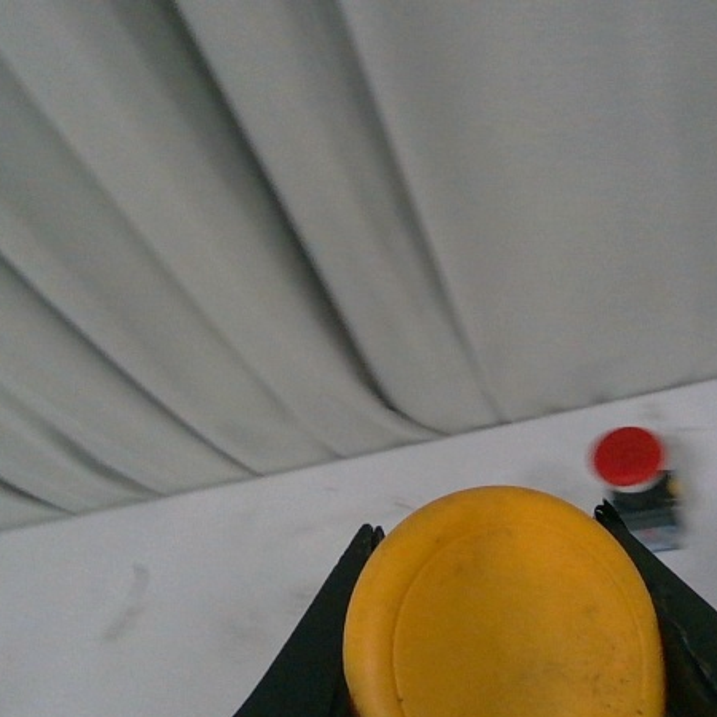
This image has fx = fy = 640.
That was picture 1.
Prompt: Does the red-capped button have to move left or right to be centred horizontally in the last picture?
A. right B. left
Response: B.

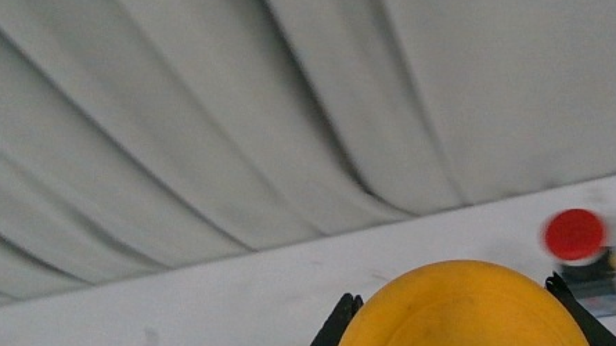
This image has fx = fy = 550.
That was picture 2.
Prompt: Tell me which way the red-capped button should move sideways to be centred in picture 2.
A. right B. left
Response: B.

